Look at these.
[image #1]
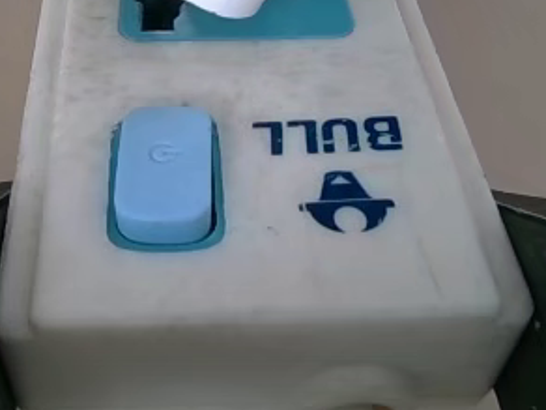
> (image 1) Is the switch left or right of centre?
left
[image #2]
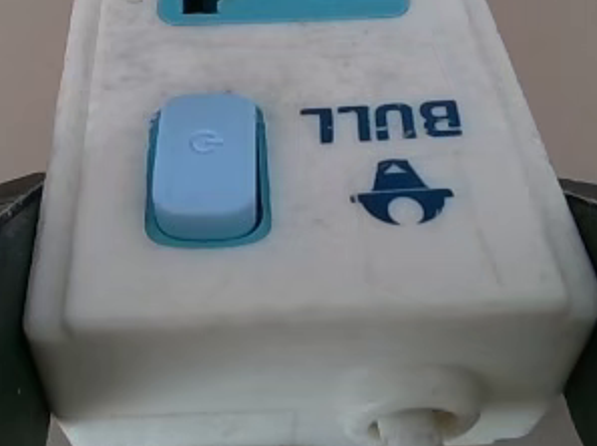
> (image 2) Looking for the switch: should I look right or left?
left
